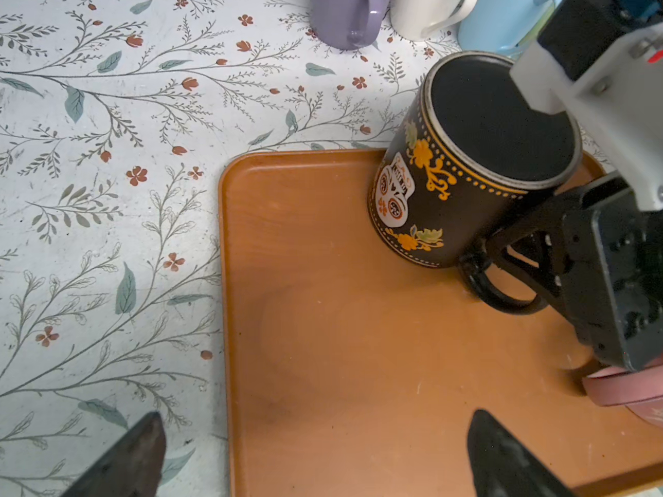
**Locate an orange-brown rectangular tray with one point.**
column 303, row 352

